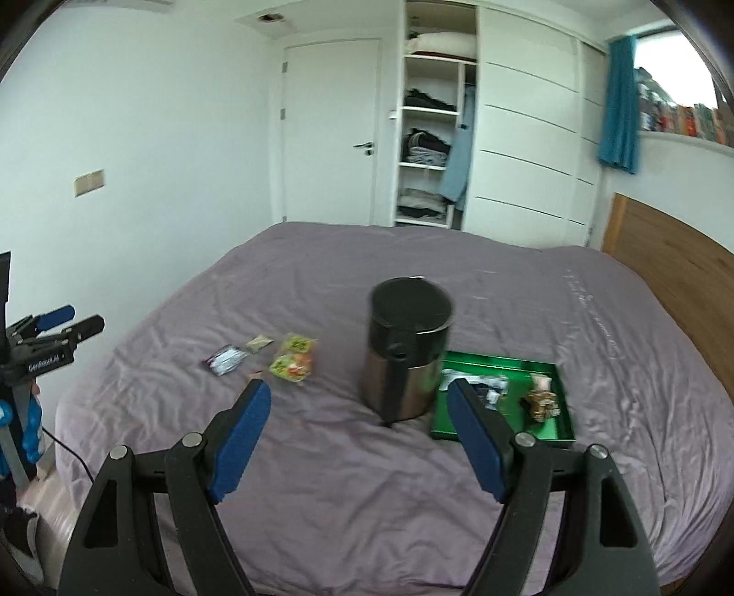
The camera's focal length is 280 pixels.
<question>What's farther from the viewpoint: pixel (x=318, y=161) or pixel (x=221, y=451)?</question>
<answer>pixel (x=318, y=161)</answer>
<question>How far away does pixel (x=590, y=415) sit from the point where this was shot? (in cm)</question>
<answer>about 43.8 centimetres</answer>
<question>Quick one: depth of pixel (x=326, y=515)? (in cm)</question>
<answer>about 32.1 centimetres</answer>
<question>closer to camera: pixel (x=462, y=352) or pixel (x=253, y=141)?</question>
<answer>pixel (x=462, y=352)</answer>
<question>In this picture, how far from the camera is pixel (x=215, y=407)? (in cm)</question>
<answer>about 46.7 centimetres</answer>
